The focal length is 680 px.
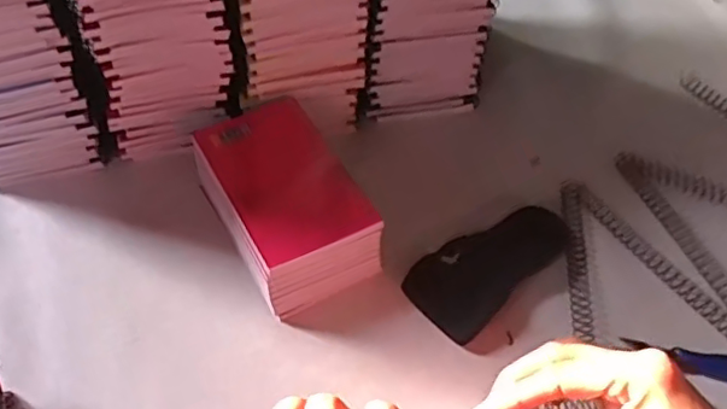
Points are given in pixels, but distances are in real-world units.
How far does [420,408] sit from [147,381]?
16.9cm

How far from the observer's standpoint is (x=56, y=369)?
406 mm

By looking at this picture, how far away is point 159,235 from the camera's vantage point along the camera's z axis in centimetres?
48.0

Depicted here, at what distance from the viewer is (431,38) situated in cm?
51.6

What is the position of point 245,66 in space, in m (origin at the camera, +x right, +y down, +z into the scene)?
(-0.087, -0.098, 0.490)

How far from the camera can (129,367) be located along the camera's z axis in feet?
1.360

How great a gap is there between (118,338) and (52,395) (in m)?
0.053

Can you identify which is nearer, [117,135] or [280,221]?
[280,221]

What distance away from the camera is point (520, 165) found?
1.772 ft

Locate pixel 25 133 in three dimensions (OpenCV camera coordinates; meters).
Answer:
(-0.244, -0.051, 0.473)

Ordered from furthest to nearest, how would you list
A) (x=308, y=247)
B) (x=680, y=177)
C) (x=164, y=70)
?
(x=680, y=177)
(x=164, y=70)
(x=308, y=247)

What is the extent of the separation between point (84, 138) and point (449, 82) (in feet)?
0.924

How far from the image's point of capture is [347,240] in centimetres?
42.9

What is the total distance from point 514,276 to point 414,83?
17.2 centimetres

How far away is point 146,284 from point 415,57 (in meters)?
0.259

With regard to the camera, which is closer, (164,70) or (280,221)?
(280,221)

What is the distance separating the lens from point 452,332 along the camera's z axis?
44.2 cm

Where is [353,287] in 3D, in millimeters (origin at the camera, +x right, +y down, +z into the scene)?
(-8, 56, 456)

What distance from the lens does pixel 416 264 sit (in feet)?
1.524

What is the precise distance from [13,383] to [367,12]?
0.337 m

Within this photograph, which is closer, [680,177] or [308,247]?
[308,247]

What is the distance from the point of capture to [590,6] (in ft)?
2.150

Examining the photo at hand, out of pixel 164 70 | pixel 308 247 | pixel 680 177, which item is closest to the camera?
pixel 308 247
